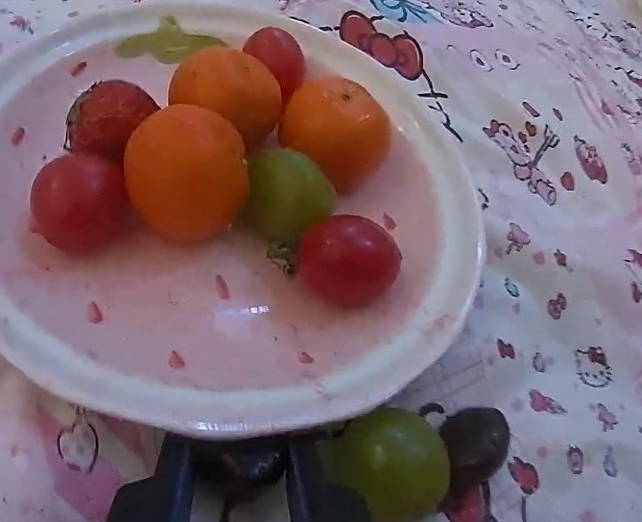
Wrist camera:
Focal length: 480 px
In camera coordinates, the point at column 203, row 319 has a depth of 0.145 meters.
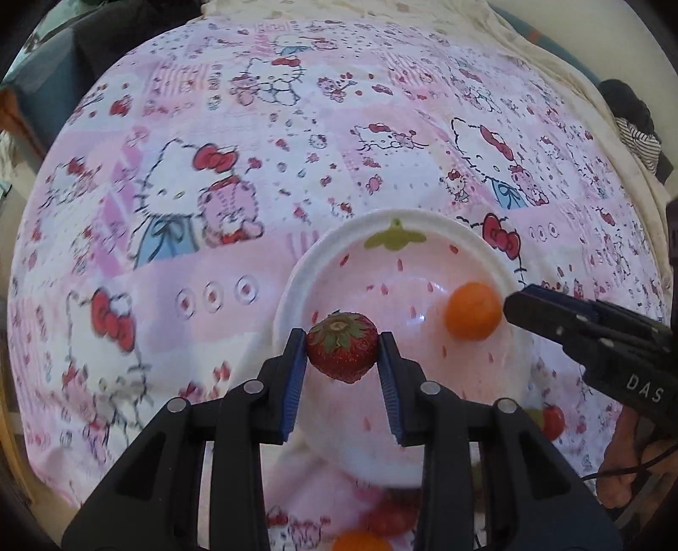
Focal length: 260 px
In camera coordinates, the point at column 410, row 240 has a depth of 0.198 meters.
